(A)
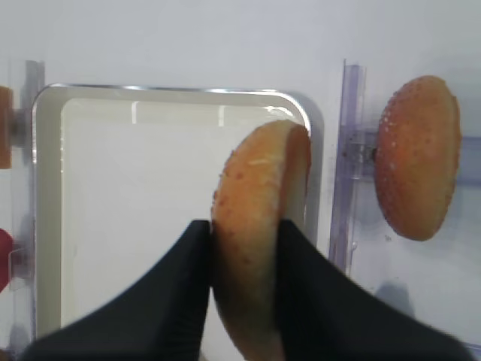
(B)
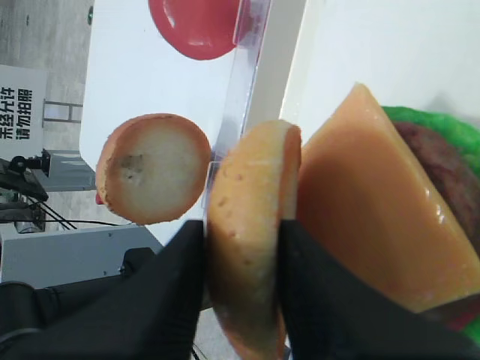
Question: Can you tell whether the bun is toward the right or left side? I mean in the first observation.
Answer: right

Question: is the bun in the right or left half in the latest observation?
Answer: left

